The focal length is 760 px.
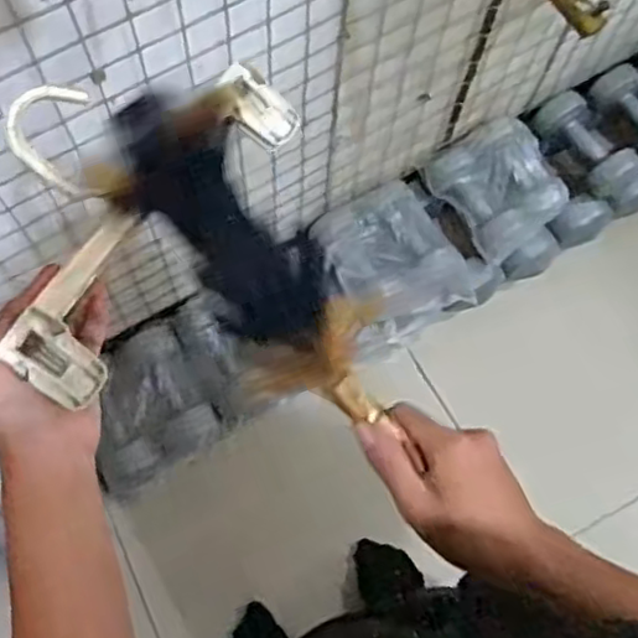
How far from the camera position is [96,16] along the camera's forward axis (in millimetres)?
648

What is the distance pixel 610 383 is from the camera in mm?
1989

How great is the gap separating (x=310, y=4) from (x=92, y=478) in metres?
0.602

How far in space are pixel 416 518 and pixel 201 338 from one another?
0.862 meters

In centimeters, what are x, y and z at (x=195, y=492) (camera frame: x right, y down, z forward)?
(-21.6, 28.3, 131.7)

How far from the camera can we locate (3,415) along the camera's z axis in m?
0.392

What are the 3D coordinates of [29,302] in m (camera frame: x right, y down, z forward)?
(-0.168, -0.009, 0.425)

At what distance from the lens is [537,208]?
134.3 centimetres

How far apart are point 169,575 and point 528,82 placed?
1.047 m

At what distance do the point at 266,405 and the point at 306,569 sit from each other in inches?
10.16

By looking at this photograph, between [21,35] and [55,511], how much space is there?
0.427 m

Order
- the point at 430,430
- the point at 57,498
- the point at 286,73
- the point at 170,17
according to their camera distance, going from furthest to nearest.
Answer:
1. the point at 286,73
2. the point at 170,17
3. the point at 430,430
4. the point at 57,498

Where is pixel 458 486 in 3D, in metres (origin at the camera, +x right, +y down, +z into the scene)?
(0.075, 0.091, 0.470)

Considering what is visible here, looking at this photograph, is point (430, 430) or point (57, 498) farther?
point (430, 430)

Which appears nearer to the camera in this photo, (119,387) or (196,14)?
(196,14)

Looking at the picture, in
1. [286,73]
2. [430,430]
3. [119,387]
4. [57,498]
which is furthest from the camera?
[119,387]

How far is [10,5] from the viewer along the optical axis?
1.895 ft

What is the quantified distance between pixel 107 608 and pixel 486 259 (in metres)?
1.069

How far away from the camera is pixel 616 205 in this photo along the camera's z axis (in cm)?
152.0

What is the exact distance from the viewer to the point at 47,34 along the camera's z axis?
631mm

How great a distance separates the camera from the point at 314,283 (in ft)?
4.247

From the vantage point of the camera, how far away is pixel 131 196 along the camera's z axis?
1.444ft

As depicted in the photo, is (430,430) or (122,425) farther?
(122,425)
